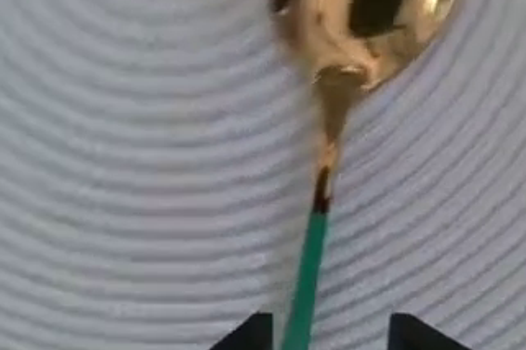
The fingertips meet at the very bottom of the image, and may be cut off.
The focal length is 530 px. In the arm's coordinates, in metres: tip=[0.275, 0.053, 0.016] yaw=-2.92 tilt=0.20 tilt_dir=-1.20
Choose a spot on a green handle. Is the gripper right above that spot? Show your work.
Green handle: pixel (292, 336)
Where the gripper would land: (329, 303)
Offset right in the picture ≈ -0.010 m
Offset up in the picture ≈ -0.008 m
Picture right, in the arm's axes = (cos(yaw), sin(yaw)) = (cos(-2.92), sin(-2.92)) = (-0.976, -0.220)
Picture up, in the arm's axes = (-sin(yaw), cos(yaw)) = (0.220, -0.976)
Move = offset right * picture right + offset up * picture up = -0.010 * (-0.976, -0.220) + (-0.008) * (0.220, -0.976) = (0.008, 0.010) m
New position = tip + move = (0.275, 0.053) + (0.008, 0.010) = (0.283, 0.063) m
Distance to move = sqrt(0.008^2 + 0.010^2) = 0.013 m
Lined up (within 0.02 m)? 0.013 < 0.02, so yes
